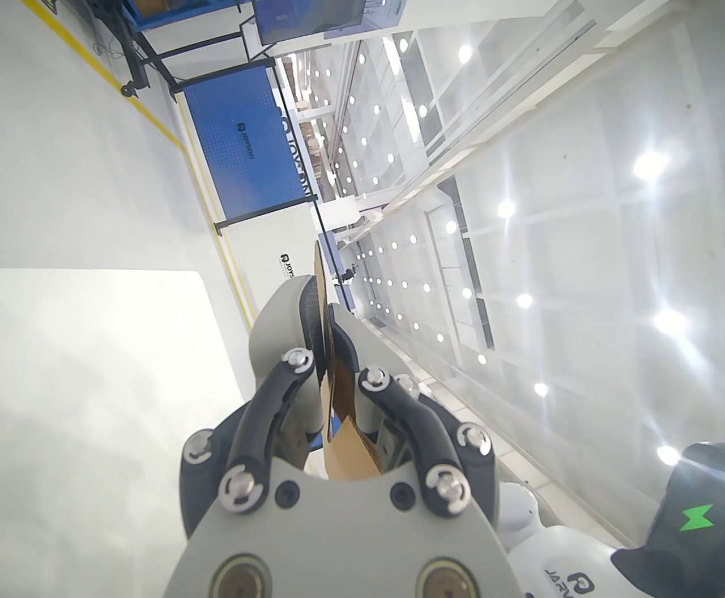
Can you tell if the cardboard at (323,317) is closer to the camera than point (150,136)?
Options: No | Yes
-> Yes
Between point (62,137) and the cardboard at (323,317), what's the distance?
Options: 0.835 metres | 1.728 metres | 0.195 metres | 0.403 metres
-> 1.728 metres
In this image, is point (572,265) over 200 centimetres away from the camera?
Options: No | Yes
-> Yes
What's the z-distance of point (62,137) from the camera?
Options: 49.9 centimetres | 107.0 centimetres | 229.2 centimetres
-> 107.0 centimetres
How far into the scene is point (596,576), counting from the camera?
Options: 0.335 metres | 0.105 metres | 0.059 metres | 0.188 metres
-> 0.335 metres
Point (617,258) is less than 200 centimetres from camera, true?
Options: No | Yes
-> No
